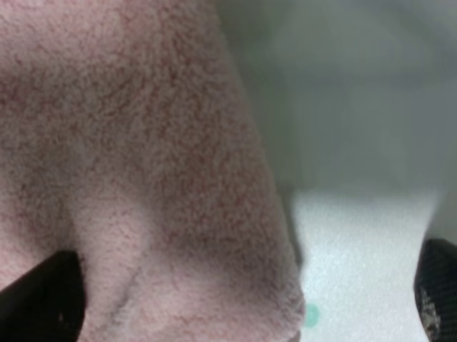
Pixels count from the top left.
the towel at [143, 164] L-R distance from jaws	1.0 inches left
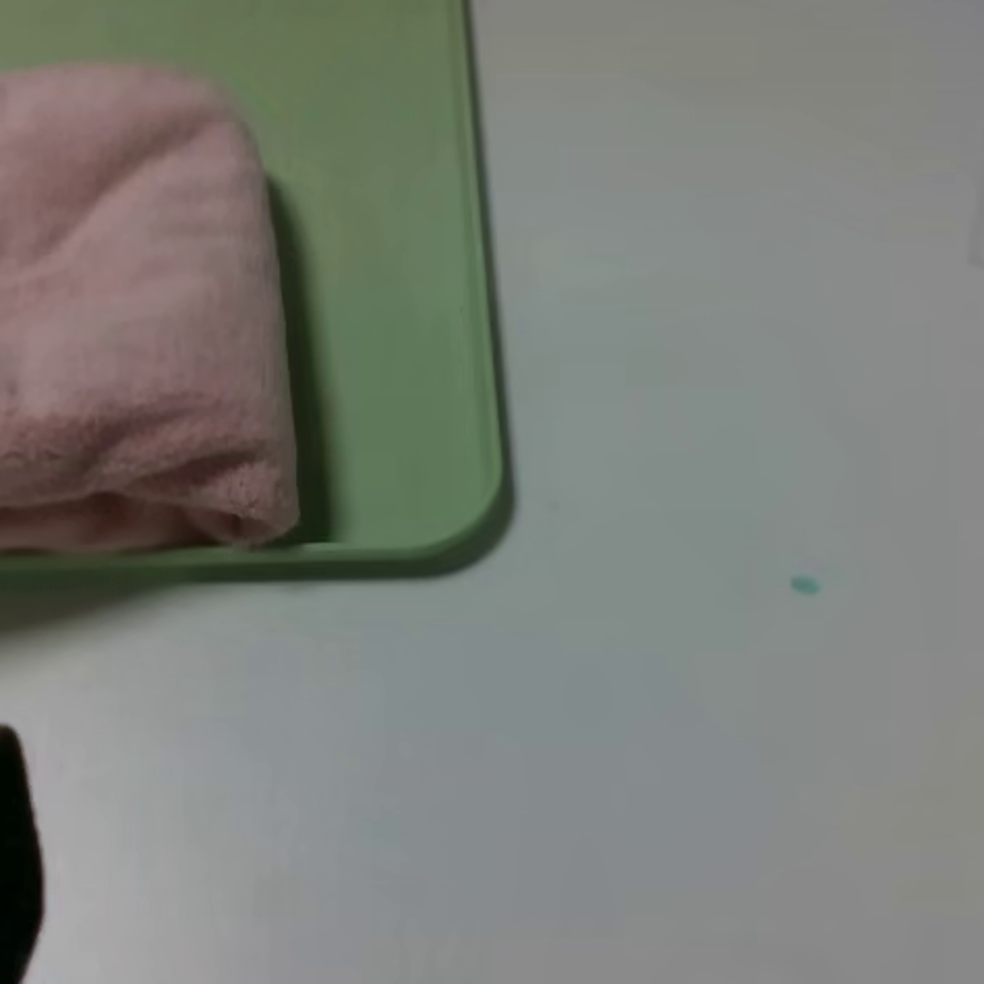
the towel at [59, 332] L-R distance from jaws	5.2 inches left
